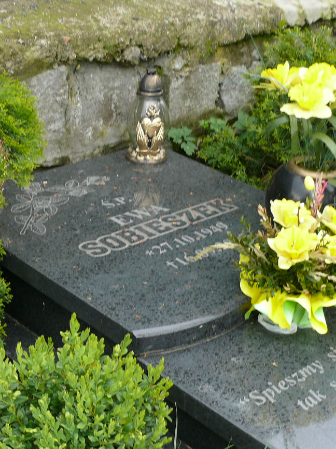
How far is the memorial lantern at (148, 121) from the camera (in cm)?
260.8
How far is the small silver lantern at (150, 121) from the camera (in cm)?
260.8
